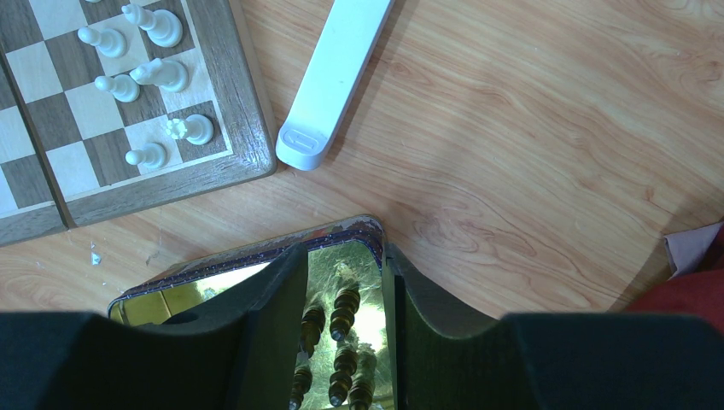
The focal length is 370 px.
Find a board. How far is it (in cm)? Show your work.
Pixel: (89, 127)
Edge pixels: (27, 118), (254, 56)
Size in pixels = sqrt((254 - 27)**2 + (118 - 56)**2) = 235 px
Real size ~ 15.0 cm
Depth = focal length * real size / size in pixels = 370 * 15.0 / 235 = 23.6 cm
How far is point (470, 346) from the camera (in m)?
0.042
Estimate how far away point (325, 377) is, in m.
0.268
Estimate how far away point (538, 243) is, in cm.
24.0
